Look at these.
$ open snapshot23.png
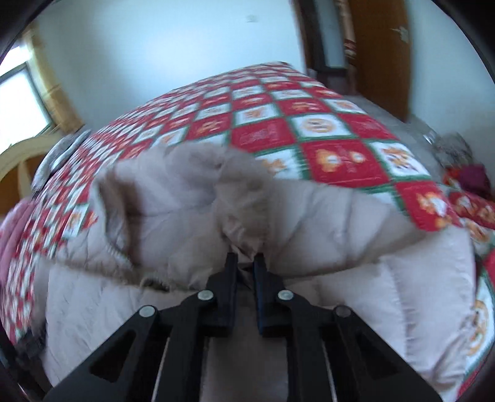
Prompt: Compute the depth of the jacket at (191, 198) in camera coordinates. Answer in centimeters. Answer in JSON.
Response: {"estimate_cm": 18.3}

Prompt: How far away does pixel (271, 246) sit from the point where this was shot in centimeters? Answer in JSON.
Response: {"estimate_cm": 12.6}

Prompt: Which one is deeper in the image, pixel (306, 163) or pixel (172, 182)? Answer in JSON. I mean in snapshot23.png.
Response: {"estimate": "pixel (306, 163)"}

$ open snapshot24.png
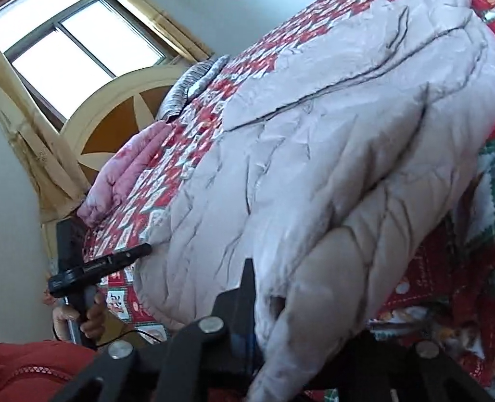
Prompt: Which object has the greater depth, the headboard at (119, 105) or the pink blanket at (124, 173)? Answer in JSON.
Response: {"estimate": "headboard"}

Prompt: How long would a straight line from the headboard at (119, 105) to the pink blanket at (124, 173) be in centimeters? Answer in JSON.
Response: {"estimate_cm": 80.4}

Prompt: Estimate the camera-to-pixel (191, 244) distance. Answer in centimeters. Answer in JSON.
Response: {"estimate_cm": 35.7}

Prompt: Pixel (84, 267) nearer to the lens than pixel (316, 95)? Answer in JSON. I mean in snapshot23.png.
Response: {"estimate": true}

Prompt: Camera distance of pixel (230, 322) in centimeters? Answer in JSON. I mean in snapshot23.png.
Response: {"estimate_cm": 6.3}

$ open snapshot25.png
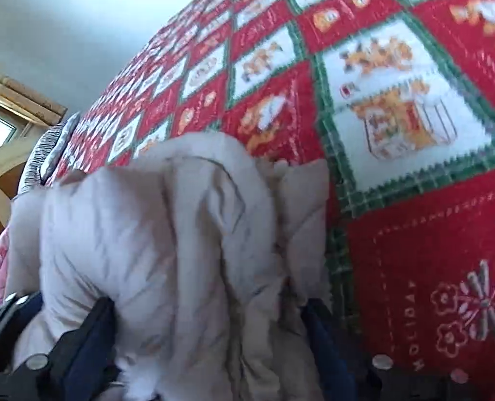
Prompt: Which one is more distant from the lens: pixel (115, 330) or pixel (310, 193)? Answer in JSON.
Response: {"estimate": "pixel (310, 193)"}

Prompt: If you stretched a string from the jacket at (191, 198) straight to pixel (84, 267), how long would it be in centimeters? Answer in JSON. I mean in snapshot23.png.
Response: {"estimate_cm": 16.7}

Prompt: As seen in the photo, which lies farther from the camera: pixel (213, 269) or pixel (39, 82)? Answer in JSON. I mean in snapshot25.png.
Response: {"estimate": "pixel (39, 82)"}

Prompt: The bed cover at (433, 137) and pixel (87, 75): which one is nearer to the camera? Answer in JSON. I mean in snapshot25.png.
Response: {"estimate": "bed cover at (433, 137)"}

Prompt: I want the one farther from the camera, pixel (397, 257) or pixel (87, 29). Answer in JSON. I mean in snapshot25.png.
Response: {"estimate": "pixel (87, 29)"}

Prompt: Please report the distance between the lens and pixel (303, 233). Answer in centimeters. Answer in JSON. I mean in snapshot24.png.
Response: {"estimate_cm": 9.0}

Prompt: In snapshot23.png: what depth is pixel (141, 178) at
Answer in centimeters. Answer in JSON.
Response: {"estimate_cm": 18.4}

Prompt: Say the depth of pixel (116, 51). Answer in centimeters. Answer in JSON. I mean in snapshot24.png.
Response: {"estimate_cm": 194.8}

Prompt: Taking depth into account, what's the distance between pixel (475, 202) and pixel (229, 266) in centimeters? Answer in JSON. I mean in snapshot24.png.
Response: {"estimate_cm": 21.5}

